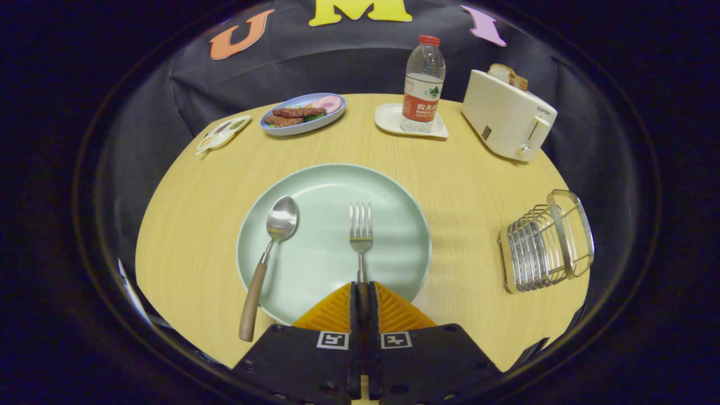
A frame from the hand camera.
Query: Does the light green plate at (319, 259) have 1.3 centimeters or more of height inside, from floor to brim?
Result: Yes.
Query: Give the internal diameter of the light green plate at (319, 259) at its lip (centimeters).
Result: 19.4 centimeters.
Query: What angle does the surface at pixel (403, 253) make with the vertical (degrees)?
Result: 76°.
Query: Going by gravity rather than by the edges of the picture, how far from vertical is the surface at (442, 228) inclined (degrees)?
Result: 90°.
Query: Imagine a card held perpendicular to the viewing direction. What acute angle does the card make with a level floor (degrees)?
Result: 32°.
